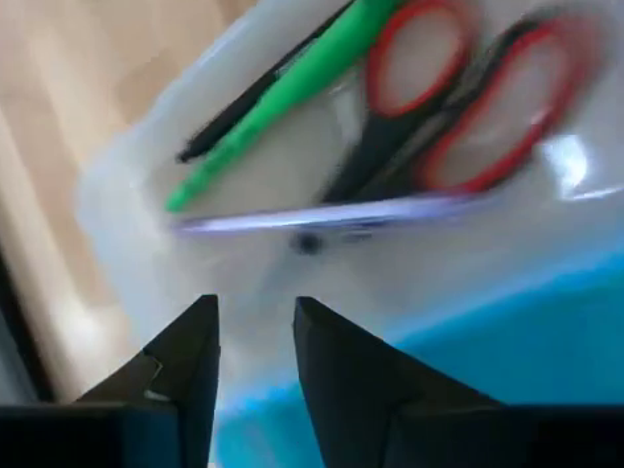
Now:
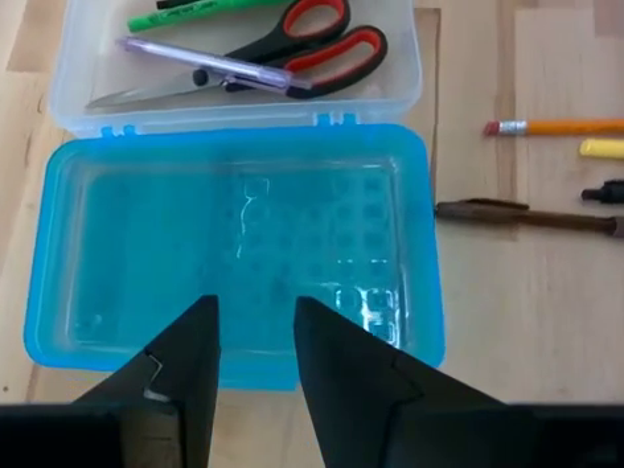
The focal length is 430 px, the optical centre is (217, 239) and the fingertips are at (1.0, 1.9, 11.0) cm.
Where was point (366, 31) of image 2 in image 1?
[532, 23]
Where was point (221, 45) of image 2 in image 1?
[300, 181]
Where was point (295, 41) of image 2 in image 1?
[407, 120]
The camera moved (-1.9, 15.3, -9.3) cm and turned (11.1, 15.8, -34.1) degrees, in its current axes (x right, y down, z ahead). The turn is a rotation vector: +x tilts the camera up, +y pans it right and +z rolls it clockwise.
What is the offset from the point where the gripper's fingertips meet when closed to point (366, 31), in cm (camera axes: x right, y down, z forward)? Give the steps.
Match in image 1: (532, 23)
Lens distortion: small
Corrected for the turn = (532, 23) rotated by (-11.1, -15.8, 34.1) degrees = (405, 279)
Disparity in y = 279 - 31 = 248 px
Pixels from centre = 279 - 239 = 40 px
Depth = (focal length * move down - pixels from centre * move ahead) / disparity = (430 * 15.3 - 40 * (-9.3)) / 248 = (6579 - (-372)) / 248 = 6951 / 248 = 28.0 cm
Right of the camera: about 9.8 cm
Down from the camera: about -13.7 cm
From the fingertips = (right, down, depth) - fingertips = (9.8, -13.7, 28.0) - (1.0, 1.9, 11.0) = (8.8, -15.6, 17.0) cm
Between the fingers? no
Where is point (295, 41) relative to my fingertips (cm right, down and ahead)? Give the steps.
Match in image 1: (407, 120)
Lens distortion: small
Corrected for the turn = (407, 120) rotated by (-11.1, -15.8, 34.1) degrees = (289, 289)
Disparity in y = 289 - 41 = 248 px
Pixels from centre = 289 - 239 = 50 px
Depth = (focal length * move down - pixels from centre * move ahead) / disparity = (430 * 15.3 - 50 * (-9.3)) / 248 = (6579 - (-465)) / 248 = 7044 / 248 = 28.4 cm
Right of the camera = (x - centre x) * depth / focal length = (295 - 217) * 28.4 / 430 = 5.2 cm
Down from the camera = (y - centre y) * depth / focal length = (41 - 239) * 28.4 / 430 = -13.1 cm
From the fingertips = (right, down, depth) - fingertips = (5.2, -13.1, 28.4) - (1.0, 1.9, 11.0) = (4.2, -15.0, 17.4) cm
Between the fingers? no
